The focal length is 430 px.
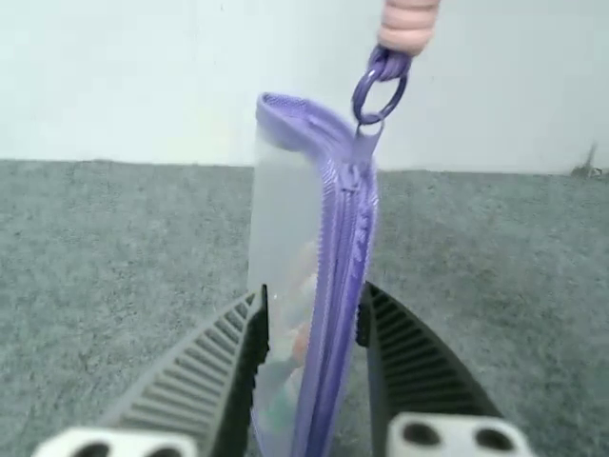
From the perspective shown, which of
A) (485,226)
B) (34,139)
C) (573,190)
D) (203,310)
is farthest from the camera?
(573,190)

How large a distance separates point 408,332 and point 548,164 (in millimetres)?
676

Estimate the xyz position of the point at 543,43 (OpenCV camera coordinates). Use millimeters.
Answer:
(302, -233, 540)

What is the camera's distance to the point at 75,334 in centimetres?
34.2

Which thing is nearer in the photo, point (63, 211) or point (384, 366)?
point (384, 366)

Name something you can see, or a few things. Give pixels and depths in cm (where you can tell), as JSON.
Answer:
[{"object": "purple pouch", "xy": [304, 286]}, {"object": "white wall", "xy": [114, 76], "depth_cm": 46.0}, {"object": "ring", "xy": [379, 90]}, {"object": "stationery", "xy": [295, 333]}]

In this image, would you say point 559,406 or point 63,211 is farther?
point 63,211

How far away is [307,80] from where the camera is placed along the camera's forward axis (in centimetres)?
50.6

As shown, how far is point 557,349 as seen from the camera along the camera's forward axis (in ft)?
1.332

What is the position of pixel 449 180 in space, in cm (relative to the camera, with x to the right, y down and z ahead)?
(21.0, -7.0, 61.6)

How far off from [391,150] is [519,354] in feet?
1.014

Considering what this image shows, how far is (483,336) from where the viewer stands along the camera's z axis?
0.405 m

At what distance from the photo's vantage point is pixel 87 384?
313mm

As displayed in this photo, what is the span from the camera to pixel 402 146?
0.595 metres

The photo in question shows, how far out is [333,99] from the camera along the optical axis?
52.9 centimetres

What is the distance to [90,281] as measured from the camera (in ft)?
1.257

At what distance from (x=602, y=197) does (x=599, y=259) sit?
17.2 centimetres

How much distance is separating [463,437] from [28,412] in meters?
0.319
